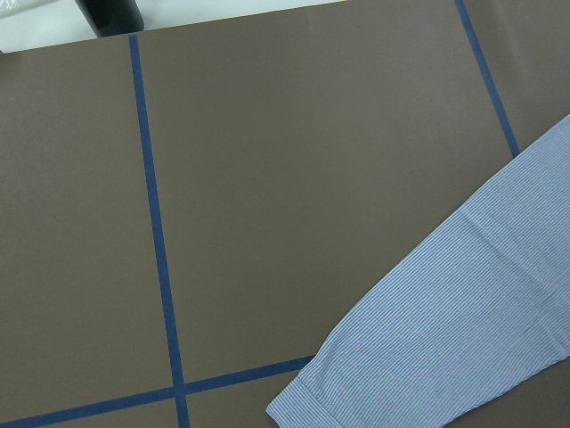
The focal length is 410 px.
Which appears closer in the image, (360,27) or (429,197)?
(429,197)

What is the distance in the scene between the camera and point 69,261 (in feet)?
1.36

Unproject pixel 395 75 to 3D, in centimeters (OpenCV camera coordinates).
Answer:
(12.9, -16.4, 48.2)

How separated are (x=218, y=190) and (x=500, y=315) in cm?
31.5

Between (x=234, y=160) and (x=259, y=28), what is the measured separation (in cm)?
17.0

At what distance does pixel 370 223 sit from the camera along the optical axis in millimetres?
436

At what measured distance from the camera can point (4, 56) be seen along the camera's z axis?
47.2 cm

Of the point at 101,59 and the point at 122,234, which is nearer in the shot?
the point at 122,234

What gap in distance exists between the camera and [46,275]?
411 millimetres

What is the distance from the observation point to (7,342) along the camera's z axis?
393 millimetres

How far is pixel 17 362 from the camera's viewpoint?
389 mm

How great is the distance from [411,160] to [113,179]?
0.32 m

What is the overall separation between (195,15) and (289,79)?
0.779ft

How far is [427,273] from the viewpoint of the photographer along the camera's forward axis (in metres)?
0.42

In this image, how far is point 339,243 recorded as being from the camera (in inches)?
16.90

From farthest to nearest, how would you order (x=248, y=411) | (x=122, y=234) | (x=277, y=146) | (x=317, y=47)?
1. (x=317, y=47)
2. (x=277, y=146)
3. (x=122, y=234)
4. (x=248, y=411)

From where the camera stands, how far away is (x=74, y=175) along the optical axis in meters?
0.44

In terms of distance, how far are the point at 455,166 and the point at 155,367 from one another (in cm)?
37.4

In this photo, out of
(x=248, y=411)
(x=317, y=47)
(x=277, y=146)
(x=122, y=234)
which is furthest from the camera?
(x=317, y=47)

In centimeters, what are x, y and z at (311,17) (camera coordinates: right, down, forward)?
(3.1, -24.0, 49.9)

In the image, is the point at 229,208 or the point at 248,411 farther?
the point at 229,208

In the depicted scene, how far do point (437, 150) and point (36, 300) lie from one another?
0.44 meters

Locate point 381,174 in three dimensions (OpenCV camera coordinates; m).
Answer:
(0.105, -0.046, 0.450)
